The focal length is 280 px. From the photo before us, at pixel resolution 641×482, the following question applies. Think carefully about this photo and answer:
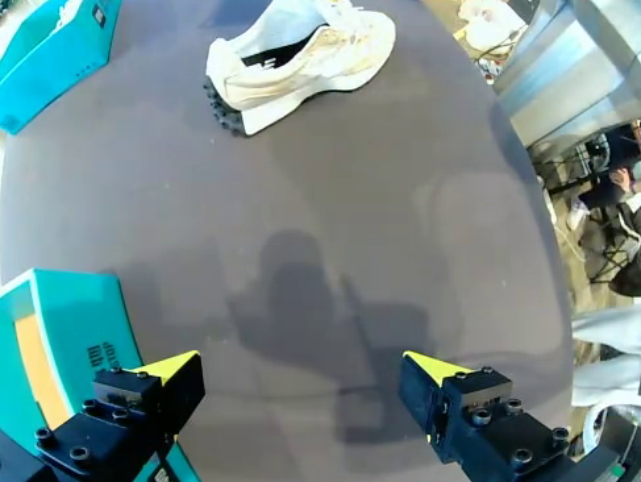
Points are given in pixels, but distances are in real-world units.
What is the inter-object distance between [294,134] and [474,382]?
319 millimetres

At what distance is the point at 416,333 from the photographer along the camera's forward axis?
0.993 feet

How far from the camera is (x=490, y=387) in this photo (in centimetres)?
6.6

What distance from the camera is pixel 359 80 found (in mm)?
330

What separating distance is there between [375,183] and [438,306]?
0.545 feet

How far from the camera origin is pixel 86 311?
0.659ft

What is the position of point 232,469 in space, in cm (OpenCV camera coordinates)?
(-10.8, 29.3, 25.5)

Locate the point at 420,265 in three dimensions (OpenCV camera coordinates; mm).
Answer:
(119, 28, 315)

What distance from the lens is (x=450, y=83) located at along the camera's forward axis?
365mm

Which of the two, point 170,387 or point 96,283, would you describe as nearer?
point 170,387

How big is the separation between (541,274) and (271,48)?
495 millimetres

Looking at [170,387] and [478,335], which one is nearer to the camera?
[170,387]

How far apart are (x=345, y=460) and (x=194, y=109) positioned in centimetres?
50.2

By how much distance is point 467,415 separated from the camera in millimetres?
61

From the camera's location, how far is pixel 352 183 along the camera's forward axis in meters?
0.32

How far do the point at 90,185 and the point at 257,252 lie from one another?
0.28 m

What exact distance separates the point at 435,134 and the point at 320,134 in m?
0.16

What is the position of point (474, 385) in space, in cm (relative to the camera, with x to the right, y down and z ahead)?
(5.0, 4.5, 7.0)

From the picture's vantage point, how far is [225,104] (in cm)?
29.4

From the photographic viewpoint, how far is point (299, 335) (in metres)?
0.29

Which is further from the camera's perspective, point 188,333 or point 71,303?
point 188,333

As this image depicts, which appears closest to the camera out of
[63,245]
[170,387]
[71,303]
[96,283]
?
[170,387]

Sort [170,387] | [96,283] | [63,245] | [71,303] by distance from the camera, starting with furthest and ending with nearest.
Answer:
[63,245] > [96,283] > [71,303] > [170,387]
